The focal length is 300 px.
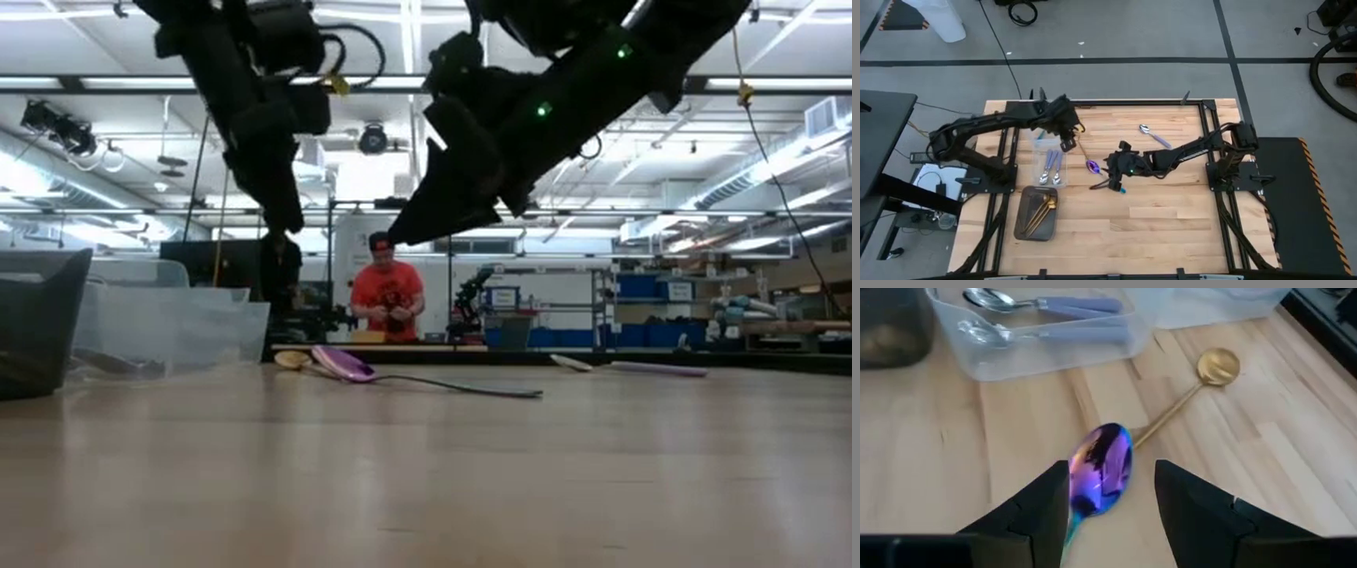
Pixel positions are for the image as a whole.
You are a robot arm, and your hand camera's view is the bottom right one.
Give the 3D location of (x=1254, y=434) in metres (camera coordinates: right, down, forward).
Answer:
(0.129, 0.006, 0.276)

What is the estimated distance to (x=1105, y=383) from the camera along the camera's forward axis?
27.8cm

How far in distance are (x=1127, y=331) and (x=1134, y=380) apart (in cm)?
6.6

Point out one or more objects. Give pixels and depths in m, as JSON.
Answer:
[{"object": "iridescent purple spoon", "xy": [1105, 470], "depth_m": 0.199}]

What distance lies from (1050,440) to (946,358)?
0.13 metres

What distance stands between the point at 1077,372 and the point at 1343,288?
2.78m

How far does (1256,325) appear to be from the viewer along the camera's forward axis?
0.37 meters

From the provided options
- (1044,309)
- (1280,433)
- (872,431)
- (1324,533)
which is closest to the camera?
(872,431)

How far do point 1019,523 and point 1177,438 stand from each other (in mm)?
211

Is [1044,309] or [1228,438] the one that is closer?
[1228,438]

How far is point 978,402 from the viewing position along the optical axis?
0.24m

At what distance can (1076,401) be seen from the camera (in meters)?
0.26

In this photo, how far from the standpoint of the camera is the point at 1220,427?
0.897 ft

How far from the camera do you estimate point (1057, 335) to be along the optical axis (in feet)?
0.91

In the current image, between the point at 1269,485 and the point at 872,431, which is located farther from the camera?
the point at 1269,485

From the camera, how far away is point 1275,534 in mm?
61

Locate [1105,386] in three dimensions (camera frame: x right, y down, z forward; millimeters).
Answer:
(-4, -38, 275)

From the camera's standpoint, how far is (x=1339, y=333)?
1.182 ft
